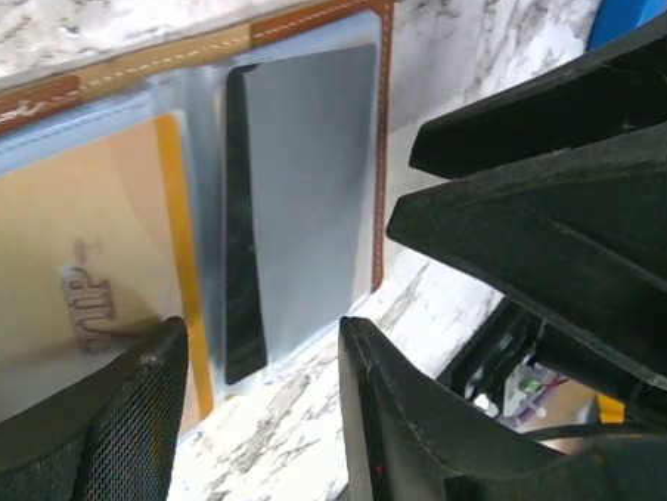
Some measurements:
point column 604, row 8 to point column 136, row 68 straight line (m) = 0.270
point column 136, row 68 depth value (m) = 0.124
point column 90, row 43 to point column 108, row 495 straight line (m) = 0.082
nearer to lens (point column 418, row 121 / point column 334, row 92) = point column 334, row 92
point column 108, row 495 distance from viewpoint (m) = 0.081
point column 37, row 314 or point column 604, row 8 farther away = point column 604, row 8
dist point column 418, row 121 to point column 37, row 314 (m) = 0.145
